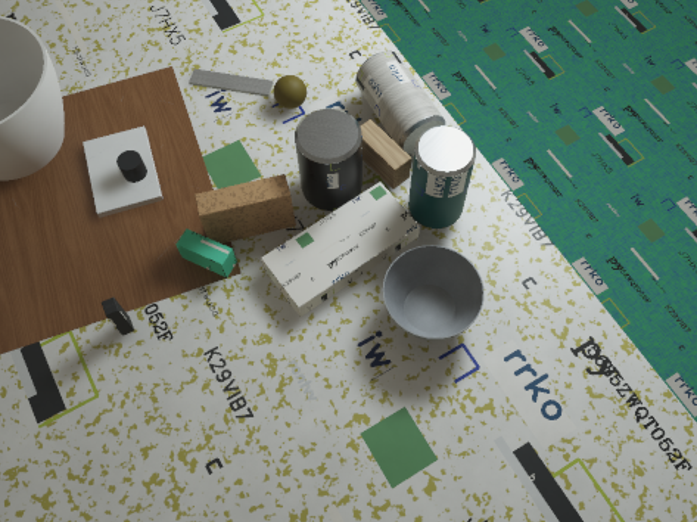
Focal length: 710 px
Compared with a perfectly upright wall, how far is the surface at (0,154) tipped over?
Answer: 10 degrees
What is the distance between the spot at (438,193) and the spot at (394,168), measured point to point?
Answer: 8cm
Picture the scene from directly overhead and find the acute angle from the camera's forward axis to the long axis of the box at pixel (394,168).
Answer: 38 degrees
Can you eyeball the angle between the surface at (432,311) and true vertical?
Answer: 90 degrees
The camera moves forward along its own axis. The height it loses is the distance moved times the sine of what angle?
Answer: 64 degrees
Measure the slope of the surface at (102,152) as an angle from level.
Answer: 0 degrees
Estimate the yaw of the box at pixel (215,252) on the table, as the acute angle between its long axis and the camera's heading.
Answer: 62 degrees
